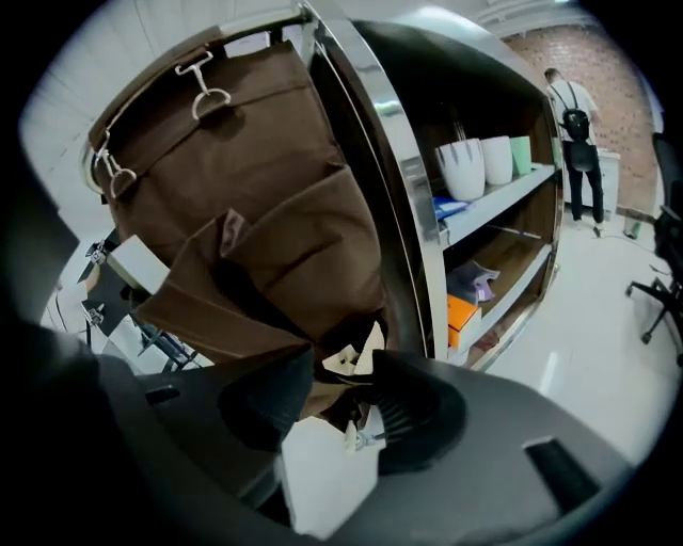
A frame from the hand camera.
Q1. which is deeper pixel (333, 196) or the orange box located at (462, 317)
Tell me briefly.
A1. The orange box located at (462, 317).

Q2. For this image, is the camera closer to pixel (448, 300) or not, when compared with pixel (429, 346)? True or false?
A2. false

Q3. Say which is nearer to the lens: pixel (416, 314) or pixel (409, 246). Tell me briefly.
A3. Should be pixel (409, 246).

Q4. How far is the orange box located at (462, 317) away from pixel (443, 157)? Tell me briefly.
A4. Approximately 301 millimetres.

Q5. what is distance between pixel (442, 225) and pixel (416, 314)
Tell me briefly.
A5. Looks like 115 millimetres.

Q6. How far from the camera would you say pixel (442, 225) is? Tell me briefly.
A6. About 171 millimetres from the camera.

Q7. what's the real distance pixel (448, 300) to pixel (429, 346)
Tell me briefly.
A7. Close to 190 millimetres.

